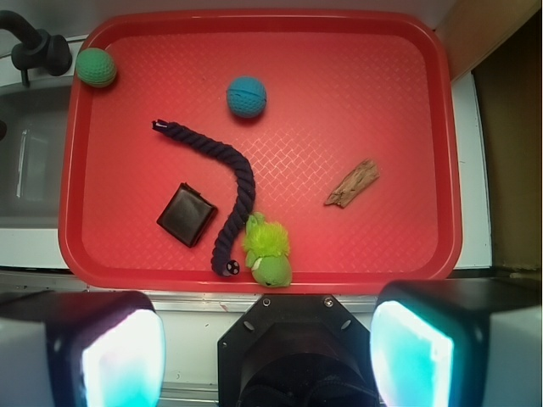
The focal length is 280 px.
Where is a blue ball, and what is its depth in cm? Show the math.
Pixel: (246, 97)
Opposite edges: (246, 76), (246, 118)
Apparent span = 118 − 76 = 42 px
Real span ≈ 4.1 cm
Depth = focal length × real span / apparent span = 280 × 4.1 / 42 = 27.3 cm
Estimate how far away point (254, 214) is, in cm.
27.9
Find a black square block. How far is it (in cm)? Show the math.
Pixel: (187, 214)
Opposite edges: (174, 236), (200, 195)
Apparent span = √((200 − 174)² + (236 − 195)²) = 49 px
Real span ≈ 4.7 cm
Depth = focal length × real span / apparent span = 280 × 4.7 / 49 = 26.9 cm
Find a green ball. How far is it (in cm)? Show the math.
Pixel: (97, 66)
Opposite edges: (75, 67), (115, 67)
Apparent span = 115 − 75 = 40 px
Real span ≈ 4.2 cm
Depth = focal length × real span / apparent span = 280 × 4.2 / 40 = 29.4 cm
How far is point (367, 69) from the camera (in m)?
0.30
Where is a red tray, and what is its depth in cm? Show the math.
Pixel: (424, 126)
Opposite edges: (64, 150), (455, 154)
Apparent span = √((455 − 64)² + (154 − 150)²) = 391 px
Real span ≈ 40.6 cm
Depth = focal length × real span / apparent span = 280 × 40.6 / 391 = 29.1 cm
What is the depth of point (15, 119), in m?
0.31
